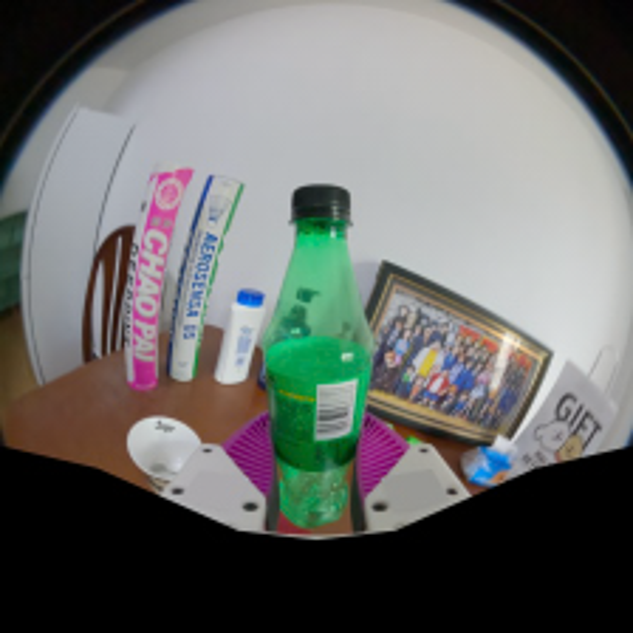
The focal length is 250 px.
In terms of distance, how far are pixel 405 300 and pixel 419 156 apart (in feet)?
1.288

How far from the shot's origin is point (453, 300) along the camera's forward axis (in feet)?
1.709

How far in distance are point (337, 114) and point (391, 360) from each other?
68.4 centimetres

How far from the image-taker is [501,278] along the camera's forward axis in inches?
21.06

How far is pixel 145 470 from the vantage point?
0.164m

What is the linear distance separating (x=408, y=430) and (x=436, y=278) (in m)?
0.396

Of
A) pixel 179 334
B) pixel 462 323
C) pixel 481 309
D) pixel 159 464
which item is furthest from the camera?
pixel 462 323

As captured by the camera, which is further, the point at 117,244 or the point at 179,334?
the point at 117,244

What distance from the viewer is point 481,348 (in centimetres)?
52.7

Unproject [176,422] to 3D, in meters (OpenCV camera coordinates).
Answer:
(-0.176, 0.134, 0.252)

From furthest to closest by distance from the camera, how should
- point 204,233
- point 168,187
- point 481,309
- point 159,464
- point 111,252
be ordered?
1. point 111,252
2. point 481,309
3. point 204,233
4. point 168,187
5. point 159,464

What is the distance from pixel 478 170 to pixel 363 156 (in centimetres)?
33.6

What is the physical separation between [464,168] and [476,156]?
2.72 inches

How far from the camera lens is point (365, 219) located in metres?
0.577

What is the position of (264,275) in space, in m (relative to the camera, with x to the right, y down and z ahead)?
(-0.143, -0.109, 0.655)

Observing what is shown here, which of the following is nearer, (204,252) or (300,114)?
(204,252)

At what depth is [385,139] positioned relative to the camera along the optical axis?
1.692 ft

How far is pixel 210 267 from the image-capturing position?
15.12 inches

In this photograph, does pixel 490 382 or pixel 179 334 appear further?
pixel 490 382

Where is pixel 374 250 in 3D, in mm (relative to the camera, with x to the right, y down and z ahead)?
(143, -163, 590)

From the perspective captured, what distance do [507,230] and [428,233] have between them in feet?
0.850

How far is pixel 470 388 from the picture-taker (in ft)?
1.750

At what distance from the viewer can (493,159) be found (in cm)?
45.6
